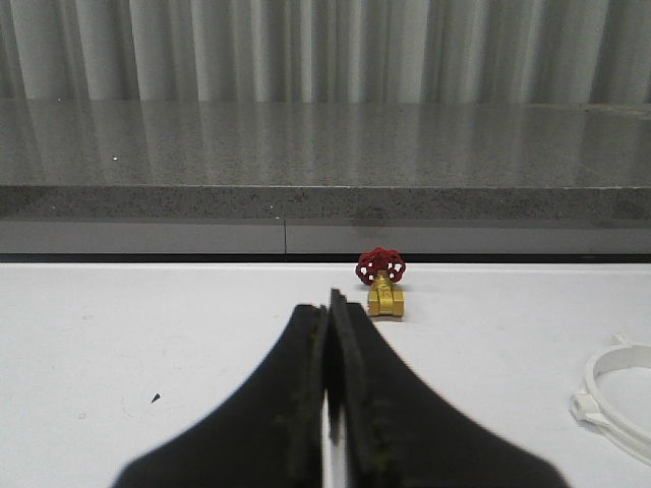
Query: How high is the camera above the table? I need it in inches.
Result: 10.5
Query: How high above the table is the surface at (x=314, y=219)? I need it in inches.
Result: 2.2
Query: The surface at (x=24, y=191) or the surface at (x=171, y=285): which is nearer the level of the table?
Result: surface at (x=171, y=285)
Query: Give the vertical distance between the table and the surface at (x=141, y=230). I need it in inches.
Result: 1.6
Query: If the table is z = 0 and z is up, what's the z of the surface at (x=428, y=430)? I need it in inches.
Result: 8.5
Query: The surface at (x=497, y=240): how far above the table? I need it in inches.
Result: 0.9
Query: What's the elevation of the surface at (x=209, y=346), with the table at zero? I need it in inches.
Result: 0.0
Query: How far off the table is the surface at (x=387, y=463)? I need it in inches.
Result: 8.6
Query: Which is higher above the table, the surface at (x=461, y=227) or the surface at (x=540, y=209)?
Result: surface at (x=540, y=209)
